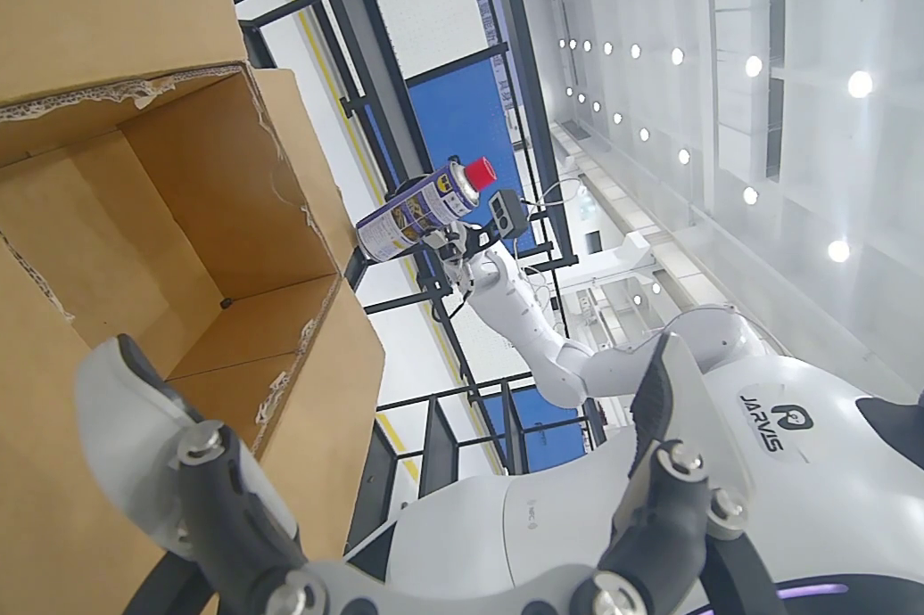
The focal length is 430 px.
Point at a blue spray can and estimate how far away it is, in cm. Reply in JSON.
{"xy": [443, 195], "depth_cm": 53.7}
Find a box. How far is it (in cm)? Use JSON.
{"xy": [106, 173], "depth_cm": 39.1}
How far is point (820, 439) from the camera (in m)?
0.377
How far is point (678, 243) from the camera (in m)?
5.846
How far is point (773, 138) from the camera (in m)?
4.460
